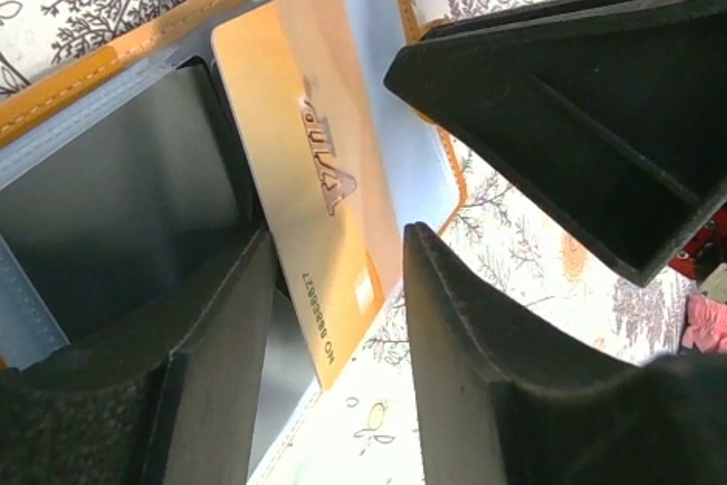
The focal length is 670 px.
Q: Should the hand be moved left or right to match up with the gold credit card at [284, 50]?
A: left
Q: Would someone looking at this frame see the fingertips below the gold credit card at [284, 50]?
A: yes
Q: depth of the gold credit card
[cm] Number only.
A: 14.2
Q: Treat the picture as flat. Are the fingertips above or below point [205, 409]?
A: above
